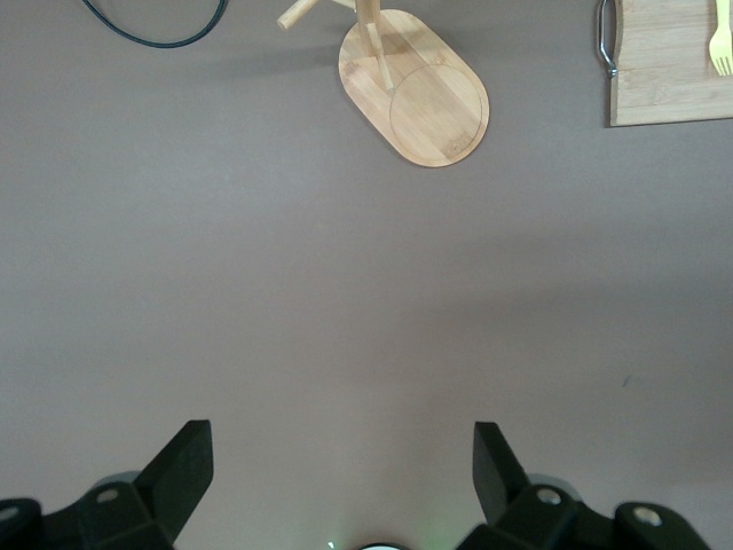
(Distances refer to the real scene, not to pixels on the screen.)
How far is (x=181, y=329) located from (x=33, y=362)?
23.7 centimetres

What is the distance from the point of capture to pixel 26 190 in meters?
0.617

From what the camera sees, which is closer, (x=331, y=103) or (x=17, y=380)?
(x=331, y=103)

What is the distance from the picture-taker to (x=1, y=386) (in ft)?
2.199

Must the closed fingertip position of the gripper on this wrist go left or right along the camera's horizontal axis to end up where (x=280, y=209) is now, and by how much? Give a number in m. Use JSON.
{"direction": "left", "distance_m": 0.114}

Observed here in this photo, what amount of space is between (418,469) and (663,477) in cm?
37.2

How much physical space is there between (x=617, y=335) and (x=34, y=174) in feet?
2.798

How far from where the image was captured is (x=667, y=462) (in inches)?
26.16

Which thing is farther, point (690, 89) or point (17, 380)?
point (17, 380)

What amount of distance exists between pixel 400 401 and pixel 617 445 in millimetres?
335

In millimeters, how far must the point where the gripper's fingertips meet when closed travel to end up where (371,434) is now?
533

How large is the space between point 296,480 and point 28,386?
1.419 ft

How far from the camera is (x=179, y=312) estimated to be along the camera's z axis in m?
0.643

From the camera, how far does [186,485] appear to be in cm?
13.1

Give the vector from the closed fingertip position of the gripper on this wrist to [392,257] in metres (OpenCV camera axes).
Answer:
(0.041, -0.094, 0.457)

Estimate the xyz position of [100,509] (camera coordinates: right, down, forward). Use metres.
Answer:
(-0.062, 0.053, 0.101)

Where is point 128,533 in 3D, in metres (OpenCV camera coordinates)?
(-0.048, 0.051, 0.088)

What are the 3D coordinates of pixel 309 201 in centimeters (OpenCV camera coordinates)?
(-8.3, -10.8, 61.0)

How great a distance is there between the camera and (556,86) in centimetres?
57.6

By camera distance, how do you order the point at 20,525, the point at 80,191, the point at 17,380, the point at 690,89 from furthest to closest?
the point at 17,380 → the point at 80,191 → the point at 690,89 → the point at 20,525

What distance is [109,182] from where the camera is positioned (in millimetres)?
613

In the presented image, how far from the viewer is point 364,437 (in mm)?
670

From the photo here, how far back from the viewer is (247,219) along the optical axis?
0.617m

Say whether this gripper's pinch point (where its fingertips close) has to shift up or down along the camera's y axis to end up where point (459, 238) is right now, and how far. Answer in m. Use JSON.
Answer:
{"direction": "up", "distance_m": 0.119}

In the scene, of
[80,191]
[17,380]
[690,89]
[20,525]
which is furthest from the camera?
[17,380]

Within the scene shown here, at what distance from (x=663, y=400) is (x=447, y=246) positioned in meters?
0.396
